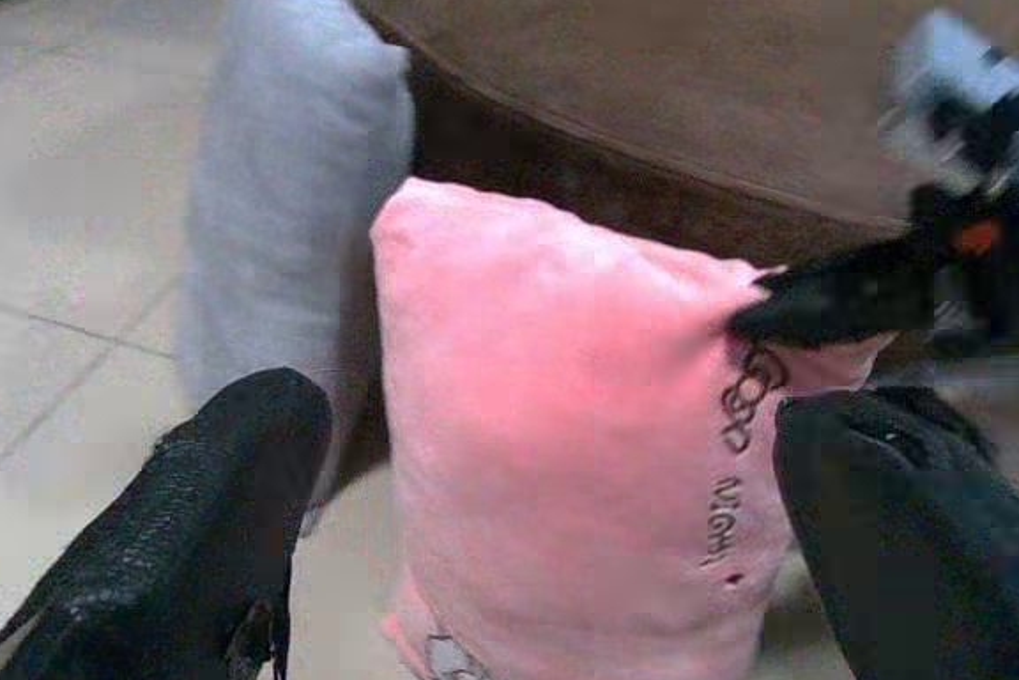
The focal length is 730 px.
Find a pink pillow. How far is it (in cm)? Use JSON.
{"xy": [597, 535], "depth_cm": 40.6}
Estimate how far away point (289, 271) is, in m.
0.485
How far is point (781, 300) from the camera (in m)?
0.329
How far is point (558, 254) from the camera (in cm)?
38.0
